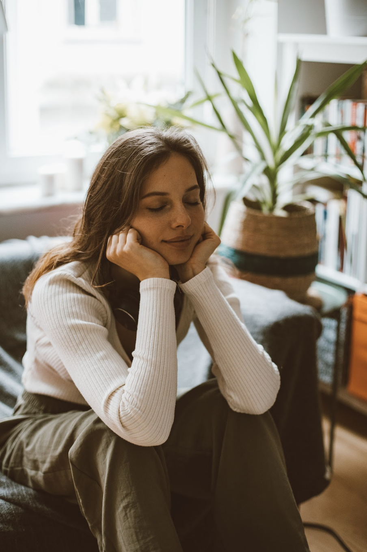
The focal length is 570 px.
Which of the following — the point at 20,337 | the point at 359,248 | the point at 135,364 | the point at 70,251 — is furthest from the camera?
the point at 359,248

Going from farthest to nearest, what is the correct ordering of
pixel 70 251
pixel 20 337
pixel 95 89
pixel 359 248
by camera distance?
pixel 95 89 > pixel 359 248 > pixel 20 337 > pixel 70 251

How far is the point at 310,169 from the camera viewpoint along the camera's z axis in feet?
6.12

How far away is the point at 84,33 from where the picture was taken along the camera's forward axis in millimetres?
2293

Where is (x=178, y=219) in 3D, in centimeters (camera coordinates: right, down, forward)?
(-1, -11, 115)

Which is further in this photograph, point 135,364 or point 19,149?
point 19,149

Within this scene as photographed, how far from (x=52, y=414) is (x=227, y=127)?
4.95 ft

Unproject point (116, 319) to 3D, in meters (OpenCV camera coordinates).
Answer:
(-0.15, 0.10, 1.25)

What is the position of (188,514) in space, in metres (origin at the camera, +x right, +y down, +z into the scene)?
(0.01, 0.51, 1.22)

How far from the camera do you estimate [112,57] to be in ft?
7.90

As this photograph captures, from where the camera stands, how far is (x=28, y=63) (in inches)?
87.1

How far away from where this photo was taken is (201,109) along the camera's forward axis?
2602 millimetres

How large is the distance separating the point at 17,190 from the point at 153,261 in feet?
4.13

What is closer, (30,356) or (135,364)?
(135,364)

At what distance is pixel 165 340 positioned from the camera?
1.09 m

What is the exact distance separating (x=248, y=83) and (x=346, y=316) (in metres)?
0.90

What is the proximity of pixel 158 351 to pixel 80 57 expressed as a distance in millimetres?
1670

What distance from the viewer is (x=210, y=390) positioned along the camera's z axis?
1259 millimetres

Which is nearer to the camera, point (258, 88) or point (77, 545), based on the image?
point (77, 545)

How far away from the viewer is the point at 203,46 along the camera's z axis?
2516 millimetres

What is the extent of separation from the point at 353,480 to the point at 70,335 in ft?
4.10

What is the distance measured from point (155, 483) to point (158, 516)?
56 mm

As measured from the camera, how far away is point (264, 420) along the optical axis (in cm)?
120
